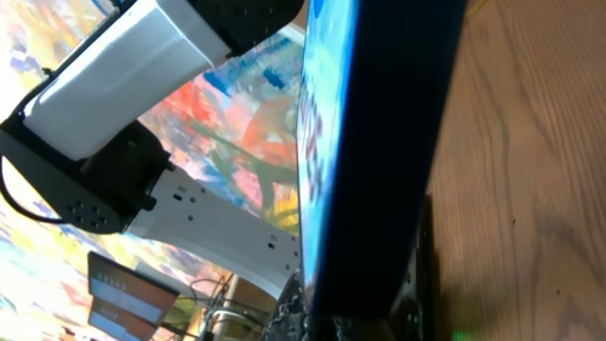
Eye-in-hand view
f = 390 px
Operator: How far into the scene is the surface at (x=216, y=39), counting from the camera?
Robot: 214 millimeters
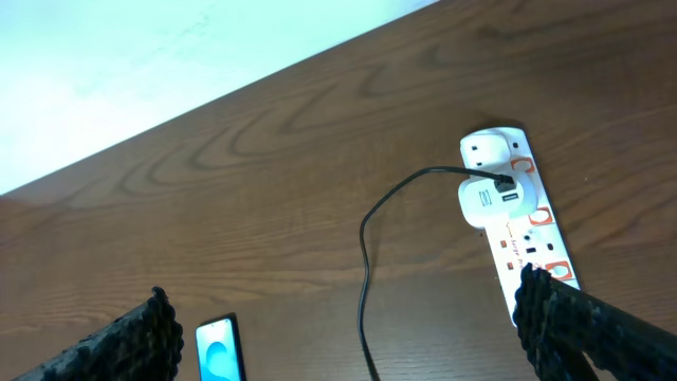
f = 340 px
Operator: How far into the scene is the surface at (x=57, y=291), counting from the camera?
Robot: 700 millimeters
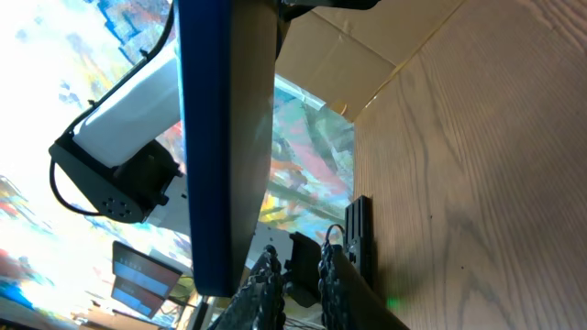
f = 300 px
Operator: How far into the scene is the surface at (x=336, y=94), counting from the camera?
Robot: 874 millimeters
